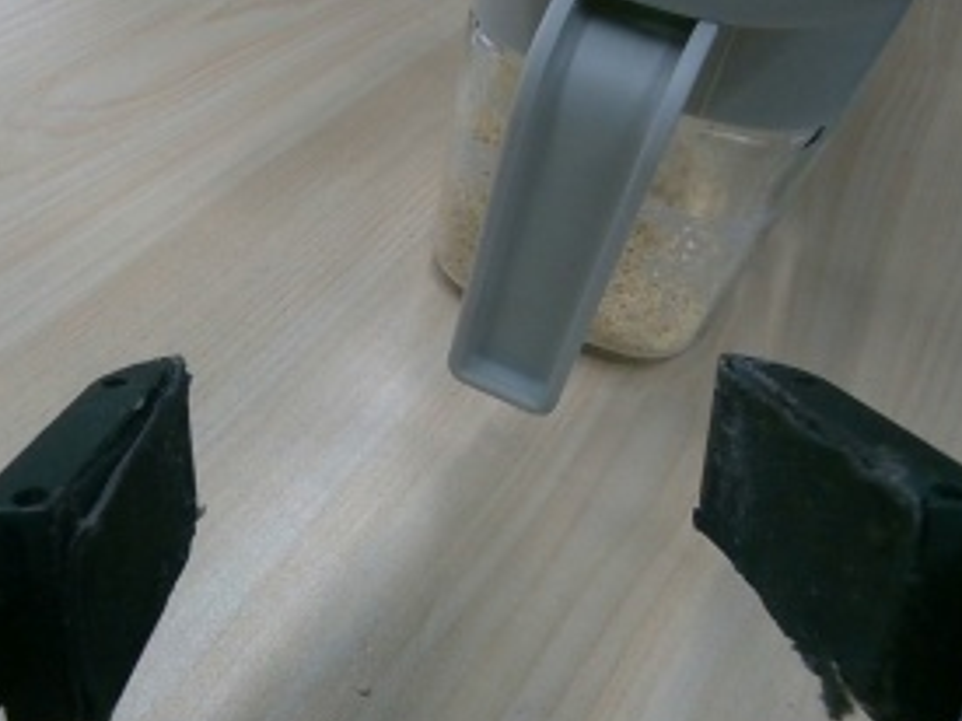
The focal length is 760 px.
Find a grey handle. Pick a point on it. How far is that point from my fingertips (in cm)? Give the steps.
Where the fingertips would meet: at (460, 390), depth ≈ 11.2 cm
Grey handle: at (617, 57), depth ≈ 10.6 cm
Ahead = object depth - fingertip depth = 10.6 - 11.2 = -0.6 cm
Right of the fingertips ≈ 2.1 cm
Down from the fingertips ≈ -4.7 cm
Total distance = √(ahead² + right² + down²) = √((-0.6)² + 2.1² + (-4.7)²) = 5.2 cm
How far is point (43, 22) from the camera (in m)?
0.252
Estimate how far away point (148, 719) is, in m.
0.123
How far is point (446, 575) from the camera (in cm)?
14.3
